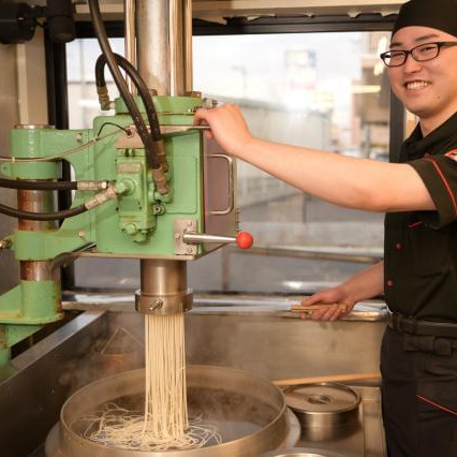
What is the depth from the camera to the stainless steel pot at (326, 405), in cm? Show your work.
Edge pixels: (286, 401), (360, 401)
Actual size across the line of sight ≈ 22.0 cm
Size in the image = 360 - 286 = 74 px
Focal length ≈ 620 px
Distance = focal length · actual size / size in the image = 620 · 22.0 / 74 = 184.3 cm
